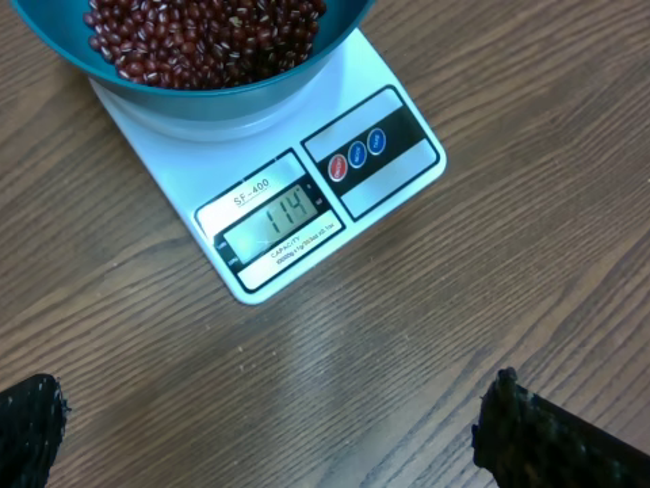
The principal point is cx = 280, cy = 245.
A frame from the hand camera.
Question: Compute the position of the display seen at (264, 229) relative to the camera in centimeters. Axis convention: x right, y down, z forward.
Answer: (-0.8, -0.9, 24.6)

